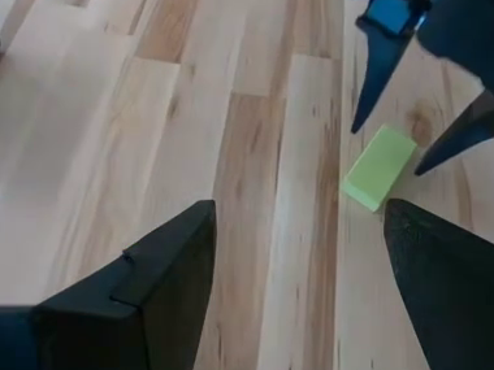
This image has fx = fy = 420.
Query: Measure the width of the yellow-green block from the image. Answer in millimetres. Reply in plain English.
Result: Around 29 mm, I'd say.
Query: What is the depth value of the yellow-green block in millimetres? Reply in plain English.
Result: The camera is 297 mm from the yellow-green block.
